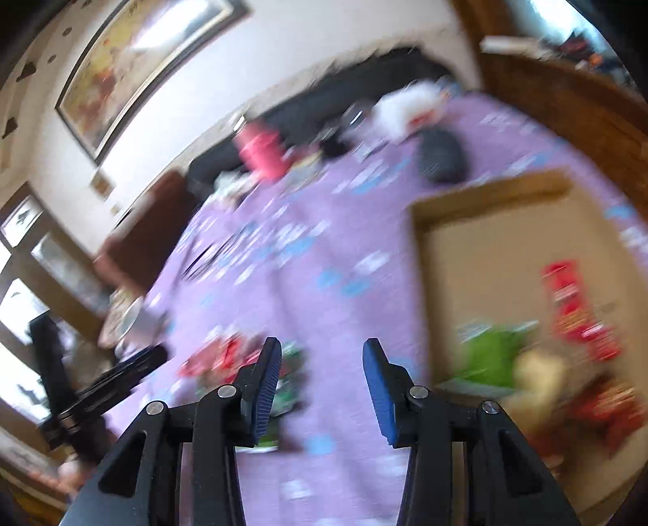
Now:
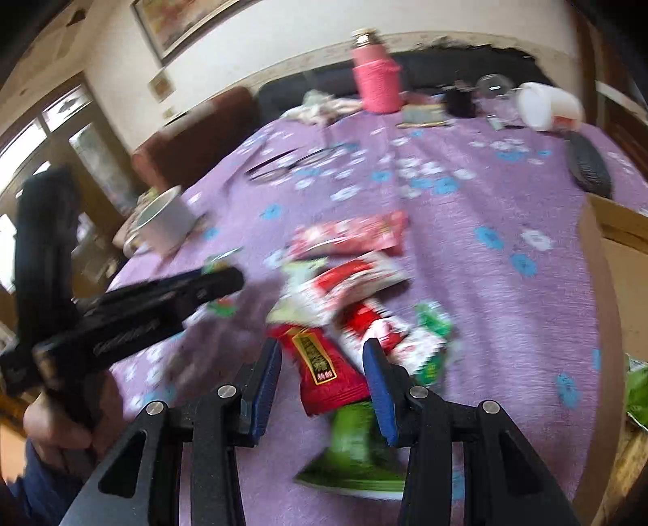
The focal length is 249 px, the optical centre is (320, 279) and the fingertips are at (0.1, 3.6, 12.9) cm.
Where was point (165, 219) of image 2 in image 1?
[139, 326]
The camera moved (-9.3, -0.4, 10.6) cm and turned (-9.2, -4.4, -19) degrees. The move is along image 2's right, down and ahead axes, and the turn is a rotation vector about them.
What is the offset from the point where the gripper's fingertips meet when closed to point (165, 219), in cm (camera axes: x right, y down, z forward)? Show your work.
In image 1: (139, 326)
Lens distortion: too large to triangulate
Estimated depth ≈ 26.4 cm
Right of the camera ≈ -19.5 cm
Down from the camera ≈ -7.5 cm
Offset = (right, down, depth) - fingertips = (-19.5, -7.5, 26.4) - (0.1, 3.6, 12.9) = (-19.6, -11.1, 13.5) cm
Between the fingers? no
